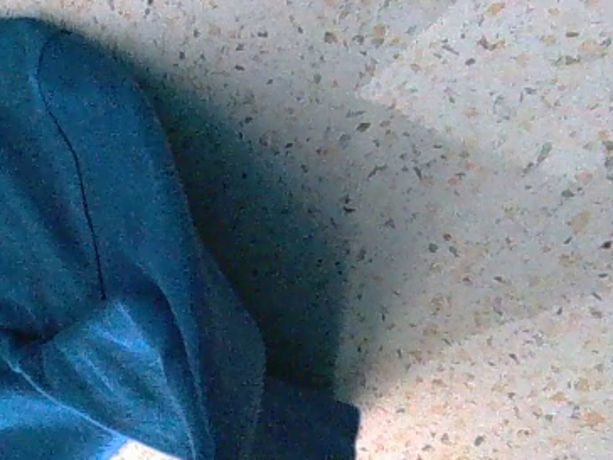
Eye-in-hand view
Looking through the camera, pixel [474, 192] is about 166 mm away.
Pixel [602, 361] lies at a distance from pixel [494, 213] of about 42 mm.
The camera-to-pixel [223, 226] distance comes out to 211 mm.
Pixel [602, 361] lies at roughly 157 mm from the camera.
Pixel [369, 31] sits 172 mm from the camera.
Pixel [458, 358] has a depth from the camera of 177 mm.
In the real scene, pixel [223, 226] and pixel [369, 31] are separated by 74 mm, point to point.
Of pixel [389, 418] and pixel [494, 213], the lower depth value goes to pixel [494, 213].
